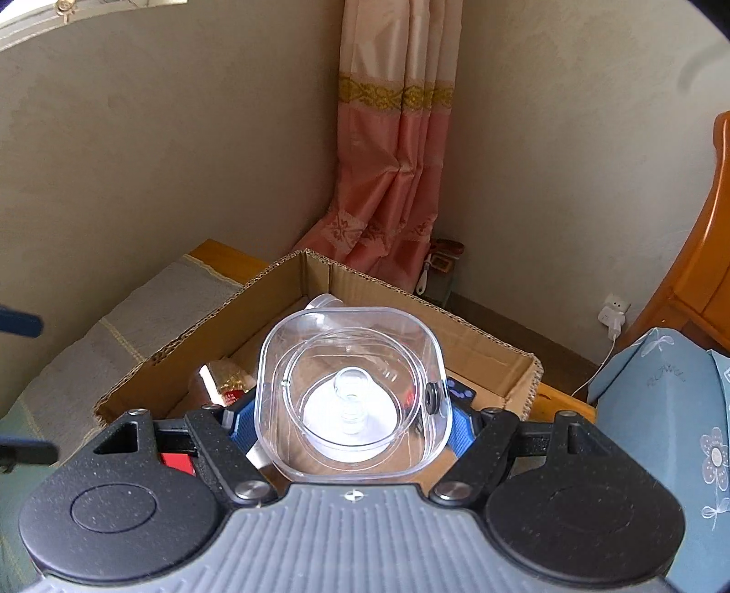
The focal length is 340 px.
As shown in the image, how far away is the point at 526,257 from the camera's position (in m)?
0.913

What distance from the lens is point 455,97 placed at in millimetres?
745

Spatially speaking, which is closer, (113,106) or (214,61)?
(113,106)

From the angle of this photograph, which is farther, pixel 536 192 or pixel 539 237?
pixel 539 237

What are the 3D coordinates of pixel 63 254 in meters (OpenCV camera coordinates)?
(-0.362, -0.074, 0.304)

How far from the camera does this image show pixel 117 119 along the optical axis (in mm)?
289

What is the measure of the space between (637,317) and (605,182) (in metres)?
0.387

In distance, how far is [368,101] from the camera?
55.3 centimetres

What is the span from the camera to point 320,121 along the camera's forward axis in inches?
25.43

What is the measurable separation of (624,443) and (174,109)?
1.008m

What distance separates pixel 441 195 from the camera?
945 millimetres

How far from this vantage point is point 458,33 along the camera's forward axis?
49.7 cm

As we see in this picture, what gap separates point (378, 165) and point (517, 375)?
1.790 feet

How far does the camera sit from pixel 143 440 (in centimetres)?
6.8

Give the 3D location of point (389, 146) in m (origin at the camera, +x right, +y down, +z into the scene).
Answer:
(0.073, -0.331, 0.616)

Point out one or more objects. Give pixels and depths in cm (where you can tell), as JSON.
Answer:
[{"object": "box", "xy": [492, 347], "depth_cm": 27.0}, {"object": "clear tub", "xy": [351, 397]}]

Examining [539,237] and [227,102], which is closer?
[227,102]

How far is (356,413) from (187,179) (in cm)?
46.2
